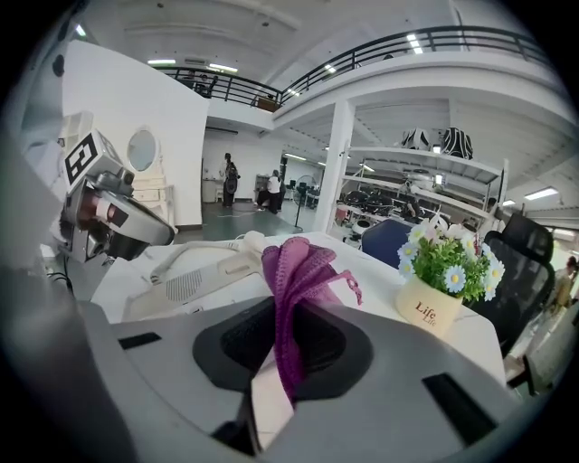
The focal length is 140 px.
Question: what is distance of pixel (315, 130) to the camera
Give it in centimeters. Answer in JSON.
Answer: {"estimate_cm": 325.5}

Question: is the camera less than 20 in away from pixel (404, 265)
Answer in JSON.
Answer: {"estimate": true}

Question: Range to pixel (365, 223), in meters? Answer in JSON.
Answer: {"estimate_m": 1.821}

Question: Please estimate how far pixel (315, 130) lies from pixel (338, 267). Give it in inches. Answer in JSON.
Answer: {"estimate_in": 161.8}

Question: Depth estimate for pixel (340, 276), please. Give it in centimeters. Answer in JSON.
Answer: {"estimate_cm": 10.2}

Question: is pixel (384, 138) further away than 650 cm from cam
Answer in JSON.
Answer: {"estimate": false}

